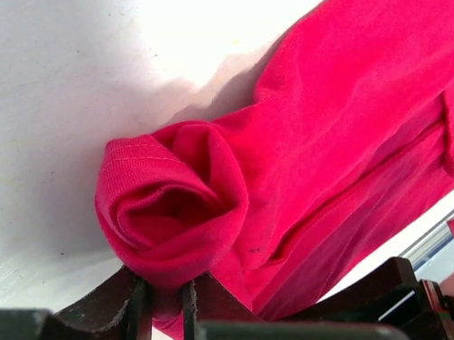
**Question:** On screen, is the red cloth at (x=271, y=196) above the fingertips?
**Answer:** Yes.

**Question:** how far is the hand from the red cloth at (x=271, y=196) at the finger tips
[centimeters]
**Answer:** 4.7cm.

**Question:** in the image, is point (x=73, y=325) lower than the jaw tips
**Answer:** Yes.

